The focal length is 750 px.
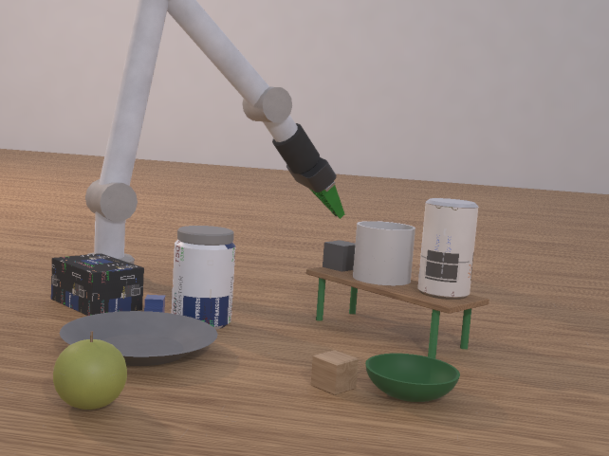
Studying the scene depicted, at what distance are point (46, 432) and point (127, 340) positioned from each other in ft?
0.86

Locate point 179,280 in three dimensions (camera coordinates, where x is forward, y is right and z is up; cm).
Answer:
(98.7, -16.4, -6.9)

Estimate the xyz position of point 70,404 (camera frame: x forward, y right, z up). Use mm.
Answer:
(696, -217, -164)

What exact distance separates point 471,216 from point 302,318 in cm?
29.4

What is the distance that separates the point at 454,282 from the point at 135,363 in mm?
403

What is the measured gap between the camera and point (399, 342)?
1.00 meters

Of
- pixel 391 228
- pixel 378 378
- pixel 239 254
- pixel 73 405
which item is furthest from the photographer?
pixel 239 254

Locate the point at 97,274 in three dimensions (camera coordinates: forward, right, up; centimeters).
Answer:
(100.7, -27.9, -6.3)

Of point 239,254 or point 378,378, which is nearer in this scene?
point 378,378

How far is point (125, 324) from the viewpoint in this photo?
3.122ft

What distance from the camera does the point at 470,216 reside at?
94.5cm

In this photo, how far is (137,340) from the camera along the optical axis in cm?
91.5

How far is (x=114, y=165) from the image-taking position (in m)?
1.22

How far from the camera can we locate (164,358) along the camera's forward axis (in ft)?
2.72

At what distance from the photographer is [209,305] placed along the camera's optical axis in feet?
3.23

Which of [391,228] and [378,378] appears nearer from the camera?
[378,378]

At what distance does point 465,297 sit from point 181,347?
14.24 inches

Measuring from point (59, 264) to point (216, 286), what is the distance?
25.1 centimetres

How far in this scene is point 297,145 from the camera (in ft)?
4.58

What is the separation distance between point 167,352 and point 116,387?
183 mm

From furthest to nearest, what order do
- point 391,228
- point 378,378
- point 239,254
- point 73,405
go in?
point 239,254 → point 391,228 → point 378,378 → point 73,405

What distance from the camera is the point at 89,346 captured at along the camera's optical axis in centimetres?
70.0
